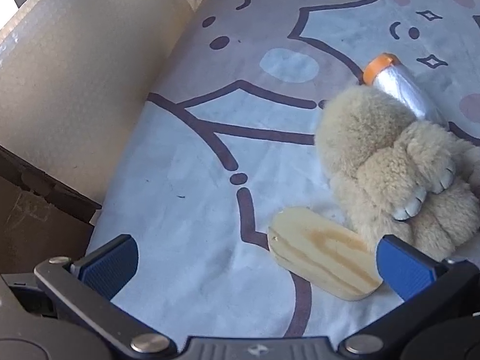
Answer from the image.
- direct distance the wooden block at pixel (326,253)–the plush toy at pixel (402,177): 7.6 centimetres
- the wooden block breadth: 4.7 centimetres
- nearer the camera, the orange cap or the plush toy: the plush toy
